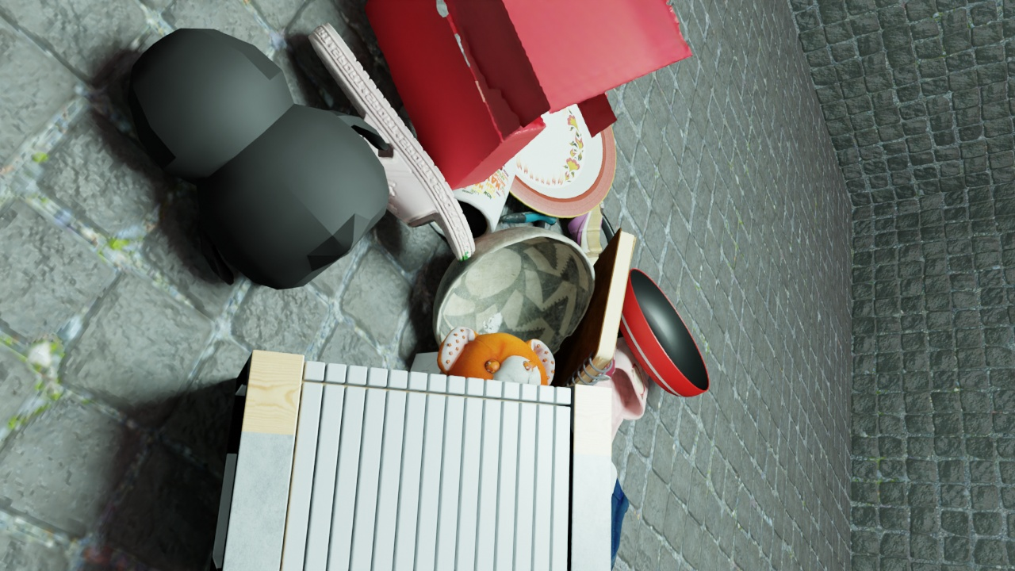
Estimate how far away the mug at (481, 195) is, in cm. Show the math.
Edge pixels: (454, 196), (516, 162)
Physical size across the line of sight ≈ 7.6 cm
Size in the image = √((516 - 454)² + (196 - 162)²) = 71 px
Focal length ≈ 730 px
Depth = focal length · physical size / size in the image = 730 · 7.6 / 71 = 78.1 cm
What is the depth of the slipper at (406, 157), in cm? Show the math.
Edge pixels: (315, 29), (460, 260)
Physical size across the line of sight ≈ 24.2 cm
Size in the image = √((460 - 315)² + (260 - 29)²) = 273 px
Depth = focal length · physical size / size in the image = 730 · 24.2 / 273 = 64.7 cm
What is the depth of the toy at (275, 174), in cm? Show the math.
Edge pixels: (171, 32), (337, 260)
Physical size across the line of sight ≈ 19.8 cm
Size in the image = √((337 - 171)² + (260 - 32)²) = 282 px
Depth = focal length · physical size / size in the image = 730 · 19.8 / 282 = 51.3 cm
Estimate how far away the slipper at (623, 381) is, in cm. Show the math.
Edge pixels: (617, 339), (643, 414)
Physical size across the line of sight ≈ 11.1 cm
Size in the image = √((643 - 617)² + (414 - 339)²) = 79 px
Depth = focal length · physical size / size in the image = 730 · 11.1 / 79 = 102.6 cm
